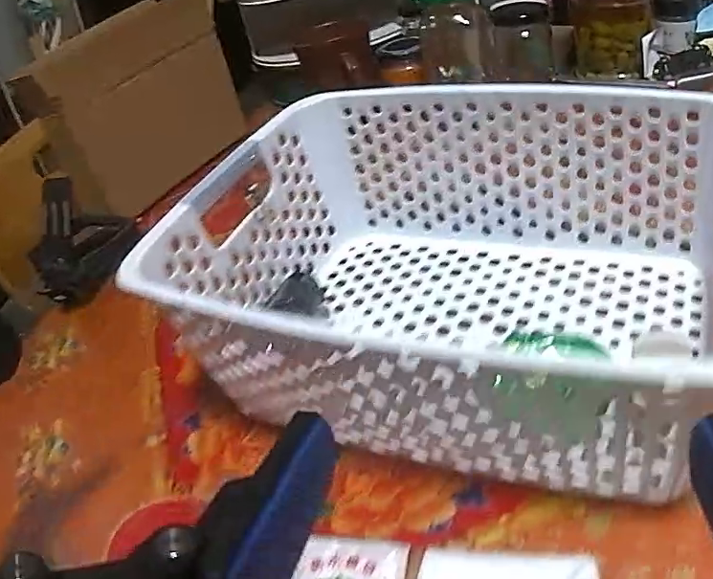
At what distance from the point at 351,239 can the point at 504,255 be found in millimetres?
123

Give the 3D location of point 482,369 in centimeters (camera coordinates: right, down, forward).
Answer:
(4.2, 2.7, 19.5)

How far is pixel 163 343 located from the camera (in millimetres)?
453

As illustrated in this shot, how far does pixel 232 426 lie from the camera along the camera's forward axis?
0.368 m

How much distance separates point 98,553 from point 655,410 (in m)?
0.328

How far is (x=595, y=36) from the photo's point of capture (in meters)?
0.546

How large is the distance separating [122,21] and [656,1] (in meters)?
0.577

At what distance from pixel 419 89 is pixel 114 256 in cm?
35.3

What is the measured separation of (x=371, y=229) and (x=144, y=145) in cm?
31.5

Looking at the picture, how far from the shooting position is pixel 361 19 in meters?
0.661

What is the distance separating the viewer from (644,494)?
9.05 inches

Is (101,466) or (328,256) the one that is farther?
(328,256)

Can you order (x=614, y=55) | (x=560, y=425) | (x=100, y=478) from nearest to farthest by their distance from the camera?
(x=560, y=425) < (x=100, y=478) < (x=614, y=55)

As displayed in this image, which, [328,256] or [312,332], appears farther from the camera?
[328,256]

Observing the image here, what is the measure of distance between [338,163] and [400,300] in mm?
113

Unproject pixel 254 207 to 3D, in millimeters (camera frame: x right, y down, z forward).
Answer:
(-71, -54, 394)

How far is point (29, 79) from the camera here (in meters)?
0.507

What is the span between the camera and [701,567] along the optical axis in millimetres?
211

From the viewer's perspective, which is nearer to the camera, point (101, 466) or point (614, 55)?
point (101, 466)

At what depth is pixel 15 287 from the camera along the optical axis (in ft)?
2.003

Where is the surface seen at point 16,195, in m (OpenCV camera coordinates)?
(-0.480, -0.117, 0.709)

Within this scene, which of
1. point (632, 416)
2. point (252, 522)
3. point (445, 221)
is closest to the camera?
point (252, 522)

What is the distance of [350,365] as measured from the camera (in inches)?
9.04
